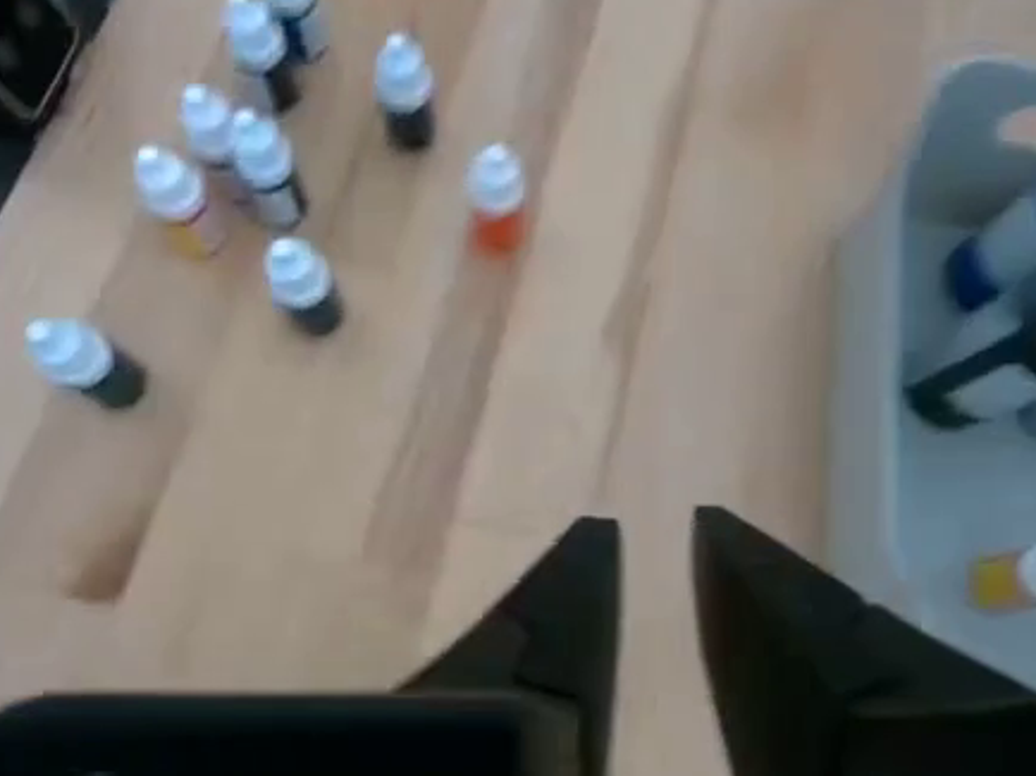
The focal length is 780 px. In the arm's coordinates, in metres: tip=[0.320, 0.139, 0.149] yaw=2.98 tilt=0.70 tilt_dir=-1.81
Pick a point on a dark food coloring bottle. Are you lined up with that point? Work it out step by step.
Dark food coloring bottle: at (77, 359)
Where the gripper would land if lowered straight down: (582, 614)
Error right in the picture: about -0.150 m
Error up in the picture: about 0.068 m
Picture right, in the arm's axes = (cos(yaw), sin(yaw)) = (cos(2.98), sin(2.98)) = (-0.987, 0.161)
Picture up, in the arm's axes = (-sin(yaw), cos(yaw)) = (-0.161, -0.987)
Move = error right * picture right + error up * picture up = -0.150 * (-0.987, 0.161) + 0.068 * (-0.161, -0.987) = (0.137, -0.091) m
Goal = tip + move = (0.320, 0.139) + (0.137, -0.091) = (0.457, 0.048) m
Distance to move = sqrt(0.137^2 + (-0.091)^2) = 0.164 m
Lined up (within 0.02 m)? 0.164 >= 0.02, so no
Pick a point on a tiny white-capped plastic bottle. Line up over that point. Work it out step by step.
Tiny white-capped plastic bottle: at (173, 187)
Where the gripper would land if lowered straight down: (582, 614)
Error right in the picture: about -0.132 m
Error up in the picture: about 0.125 m
Picture right, in the arm's axes = (cos(yaw), sin(yaw)) = (cos(2.98), sin(2.98)) = (-0.987, 0.161)
Picture up, in the arm's axes = (-sin(yaw), cos(yaw)) = (-0.161, -0.987)
Move = error right * picture right + error up * picture up = -0.132 * (-0.987, 0.161) + 0.125 * (-0.161, -0.987) = (0.110, -0.145) m
Goal = tip + move = (0.320, 0.139) + (0.110, -0.145) = (0.430, -0.006) m
Distance to move = sqrt(0.110^2 + (-0.145)^2) = 0.182 m
Lined up before the move (within 0.02 m)? 0.182 >= 0.02, so no
